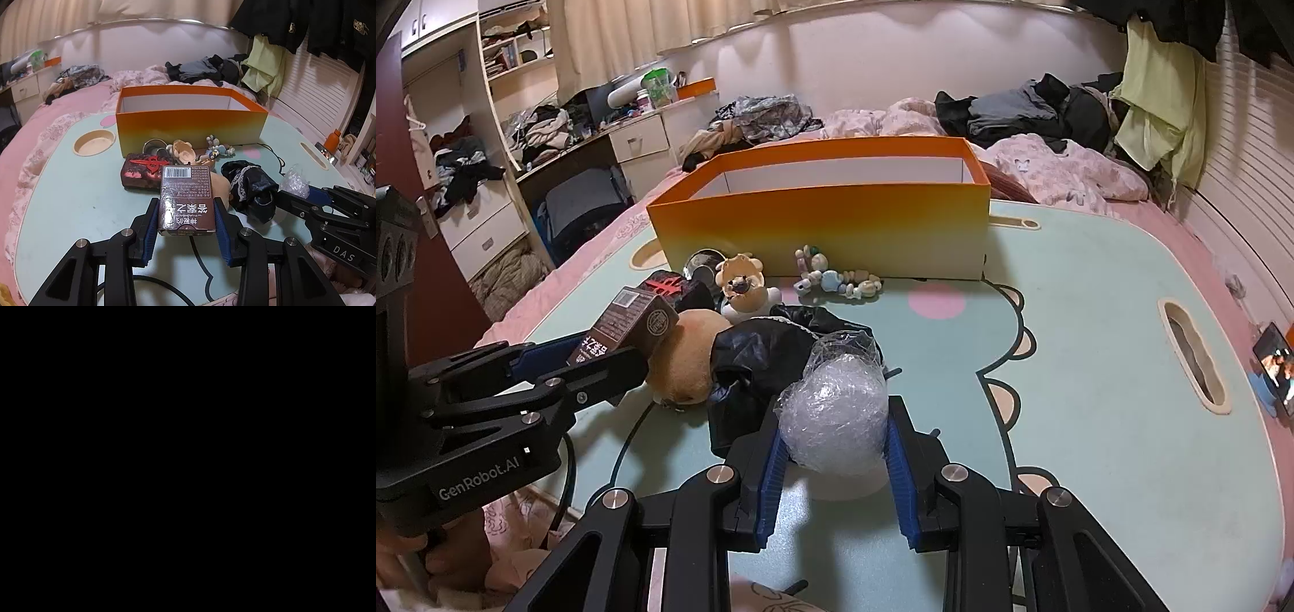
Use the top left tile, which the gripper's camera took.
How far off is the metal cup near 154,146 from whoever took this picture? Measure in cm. Roughly 20.3 cm
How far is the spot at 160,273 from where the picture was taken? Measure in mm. Roughly 100 mm
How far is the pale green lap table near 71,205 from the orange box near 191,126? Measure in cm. Roughly 18.2 cm
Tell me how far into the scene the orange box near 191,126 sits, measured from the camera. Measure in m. Roughly 0.209 m
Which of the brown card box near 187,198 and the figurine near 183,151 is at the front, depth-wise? The brown card box
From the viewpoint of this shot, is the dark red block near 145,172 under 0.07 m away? No
